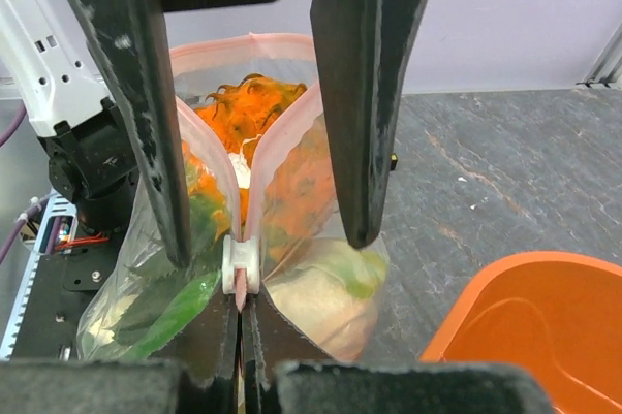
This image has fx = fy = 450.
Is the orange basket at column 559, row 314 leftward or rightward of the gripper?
Right!

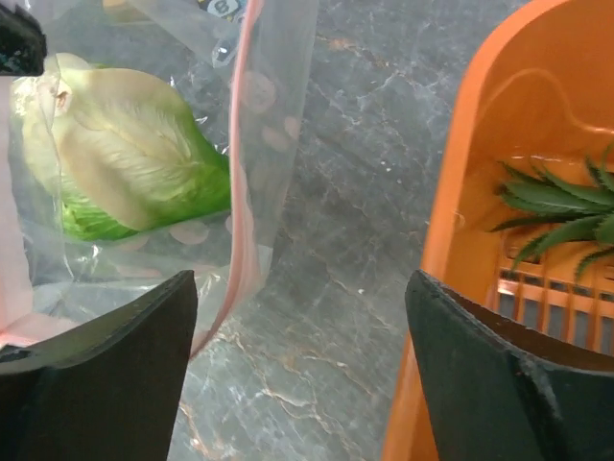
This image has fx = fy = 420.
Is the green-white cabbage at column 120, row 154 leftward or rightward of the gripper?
Left!

